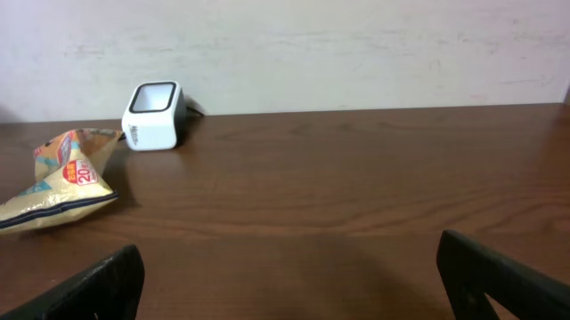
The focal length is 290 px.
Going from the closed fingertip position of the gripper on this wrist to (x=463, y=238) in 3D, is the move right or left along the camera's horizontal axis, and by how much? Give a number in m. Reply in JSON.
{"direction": "right", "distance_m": 0.053}

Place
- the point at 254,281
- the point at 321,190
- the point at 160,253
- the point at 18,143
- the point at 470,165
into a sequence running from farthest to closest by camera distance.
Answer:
the point at 18,143 > the point at 470,165 > the point at 321,190 > the point at 160,253 > the point at 254,281

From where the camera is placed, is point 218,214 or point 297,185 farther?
point 297,185

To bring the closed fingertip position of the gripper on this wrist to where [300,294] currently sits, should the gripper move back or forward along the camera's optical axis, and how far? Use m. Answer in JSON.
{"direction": "forward", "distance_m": 0.161}

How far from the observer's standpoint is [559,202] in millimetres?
339

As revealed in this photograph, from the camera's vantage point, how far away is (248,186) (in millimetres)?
397

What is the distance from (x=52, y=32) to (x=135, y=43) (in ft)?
0.52

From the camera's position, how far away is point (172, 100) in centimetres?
49.6

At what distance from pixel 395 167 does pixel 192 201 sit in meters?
0.29

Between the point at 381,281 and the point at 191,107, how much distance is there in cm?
50.0

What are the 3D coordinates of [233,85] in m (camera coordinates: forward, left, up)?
(0.583, 0.098, 0.148)

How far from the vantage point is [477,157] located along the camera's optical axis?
42.7cm

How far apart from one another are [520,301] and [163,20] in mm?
602

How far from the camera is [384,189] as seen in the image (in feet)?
1.23

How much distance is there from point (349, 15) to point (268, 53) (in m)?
0.16

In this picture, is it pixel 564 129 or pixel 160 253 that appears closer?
pixel 160 253

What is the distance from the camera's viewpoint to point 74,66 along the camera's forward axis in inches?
22.49

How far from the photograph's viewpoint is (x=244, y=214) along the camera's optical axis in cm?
34.8

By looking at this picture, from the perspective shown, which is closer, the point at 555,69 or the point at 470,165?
the point at 470,165

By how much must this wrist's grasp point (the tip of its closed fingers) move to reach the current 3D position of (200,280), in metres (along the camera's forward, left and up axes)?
(0.179, 0.077, -0.081)

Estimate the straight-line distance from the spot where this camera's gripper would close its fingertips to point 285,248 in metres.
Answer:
0.21

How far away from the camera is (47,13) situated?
523 millimetres

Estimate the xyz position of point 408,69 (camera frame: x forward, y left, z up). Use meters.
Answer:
(0.557, -0.244, 0.173)

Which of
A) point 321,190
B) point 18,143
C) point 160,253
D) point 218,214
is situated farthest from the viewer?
point 18,143

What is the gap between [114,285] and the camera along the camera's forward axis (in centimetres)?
8.0

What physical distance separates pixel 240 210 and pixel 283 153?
143mm

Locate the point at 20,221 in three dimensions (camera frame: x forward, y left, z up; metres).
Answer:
(0.295, 0.269, -0.065)
